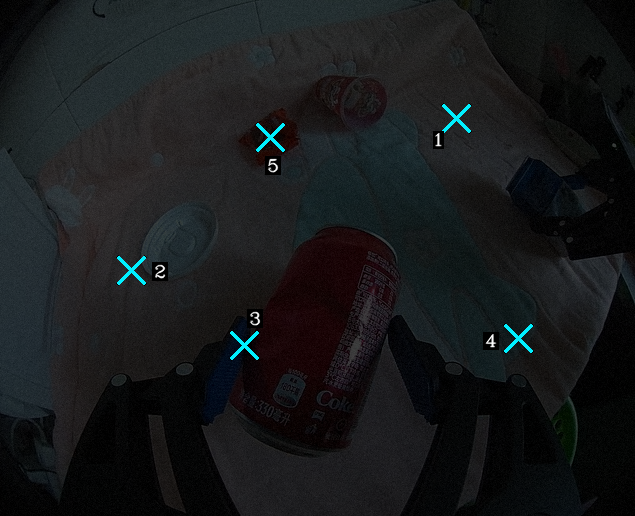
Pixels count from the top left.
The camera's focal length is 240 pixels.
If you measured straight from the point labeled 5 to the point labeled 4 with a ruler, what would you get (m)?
0.352 m
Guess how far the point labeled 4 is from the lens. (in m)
0.148 m
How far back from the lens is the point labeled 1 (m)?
0.333 m
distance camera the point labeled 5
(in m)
0.287 m
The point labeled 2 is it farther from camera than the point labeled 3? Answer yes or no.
yes
